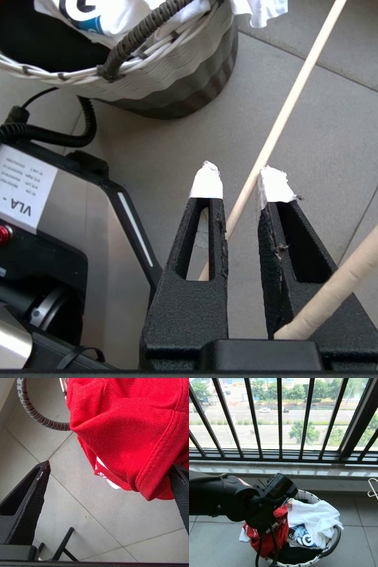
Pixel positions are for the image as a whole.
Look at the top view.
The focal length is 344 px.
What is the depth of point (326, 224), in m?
0.665
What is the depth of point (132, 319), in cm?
46.8
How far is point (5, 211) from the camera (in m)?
0.465
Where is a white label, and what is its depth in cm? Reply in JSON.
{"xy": [15, 188], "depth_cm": 46.0}
